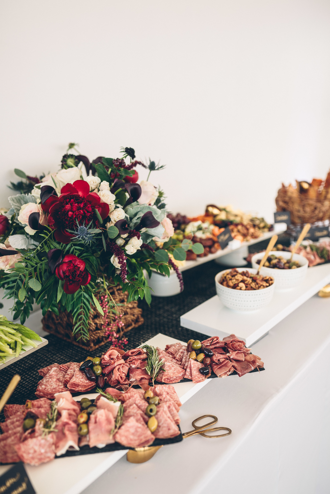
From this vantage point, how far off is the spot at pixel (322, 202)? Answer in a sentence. The spot at pixel (322, 202) sits about 1.95 m away.
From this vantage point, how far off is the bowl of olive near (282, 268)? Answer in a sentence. The bowl of olive near (282, 268) sits about 1.37 m away.
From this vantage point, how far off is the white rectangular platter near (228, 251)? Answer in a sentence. The white rectangular platter near (228, 251) sits about 1.62 m away.
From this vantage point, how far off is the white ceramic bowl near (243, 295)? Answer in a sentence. The white ceramic bowl near (243, 295) sits about 1.19 m away.
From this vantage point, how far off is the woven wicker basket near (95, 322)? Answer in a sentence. The woven wicker basket near (95, 322) sits about 1.17 m away.
